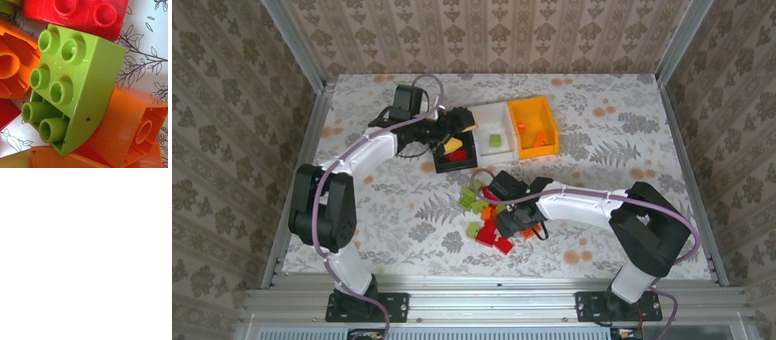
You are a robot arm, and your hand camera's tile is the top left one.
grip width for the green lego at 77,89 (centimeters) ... 3
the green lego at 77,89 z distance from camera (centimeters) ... 6
